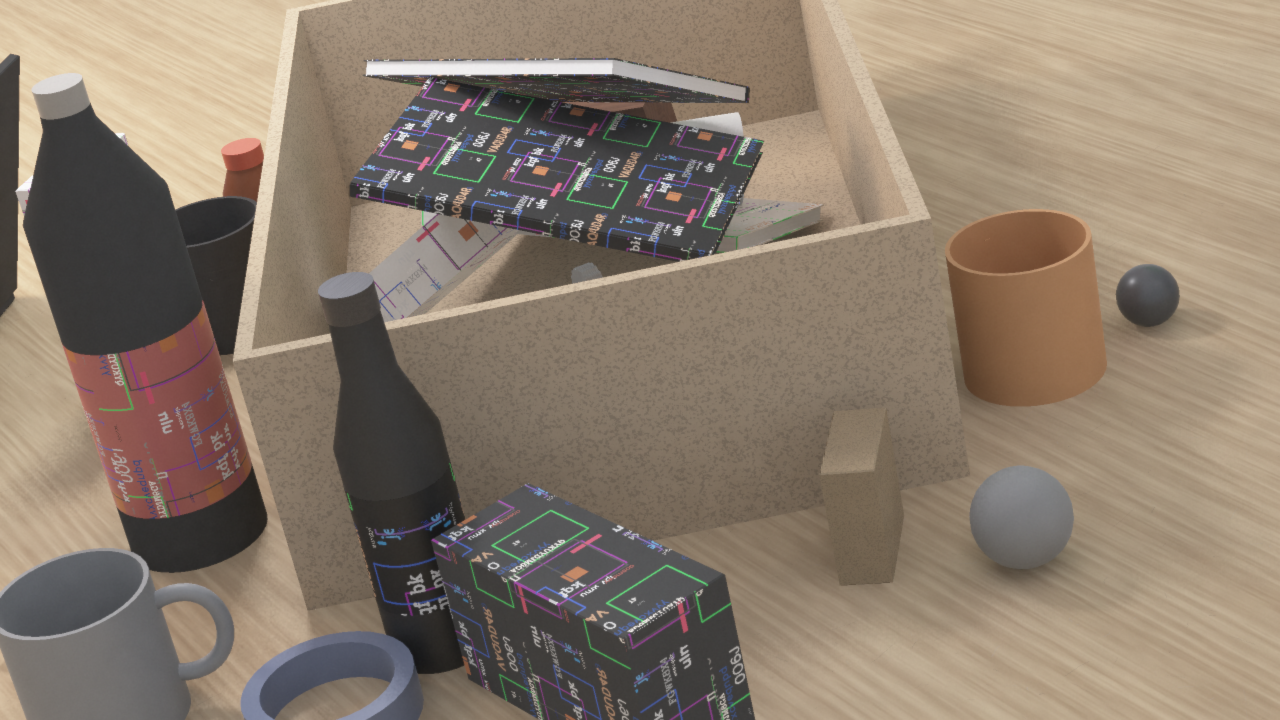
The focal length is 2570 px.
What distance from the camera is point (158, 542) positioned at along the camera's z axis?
1.582 meters

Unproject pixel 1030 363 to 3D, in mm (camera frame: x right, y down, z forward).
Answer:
(237, 2, 1556)

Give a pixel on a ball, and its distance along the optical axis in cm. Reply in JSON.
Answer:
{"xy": [1147, 295], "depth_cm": 160.6}

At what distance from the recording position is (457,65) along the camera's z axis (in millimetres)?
1733

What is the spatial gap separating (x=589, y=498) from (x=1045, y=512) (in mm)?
274

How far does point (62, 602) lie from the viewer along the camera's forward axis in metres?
1.464

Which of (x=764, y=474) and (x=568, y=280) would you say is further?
(x=568, y=280)

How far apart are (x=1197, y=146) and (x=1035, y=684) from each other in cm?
65.0

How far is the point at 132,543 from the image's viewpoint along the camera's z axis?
160.0 cm

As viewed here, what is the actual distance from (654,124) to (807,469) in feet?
1.063

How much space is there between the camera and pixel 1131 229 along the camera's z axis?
175.5 centimetres

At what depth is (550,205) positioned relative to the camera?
1.617 m

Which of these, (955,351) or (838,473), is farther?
(955,351)

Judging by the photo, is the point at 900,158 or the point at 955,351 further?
the point at 955,351

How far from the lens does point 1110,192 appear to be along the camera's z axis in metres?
1.812

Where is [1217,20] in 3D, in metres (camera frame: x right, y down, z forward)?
(0.461, -0.271, 2.050)

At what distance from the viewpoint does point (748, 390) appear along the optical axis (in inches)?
58.11

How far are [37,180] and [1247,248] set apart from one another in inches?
30.72
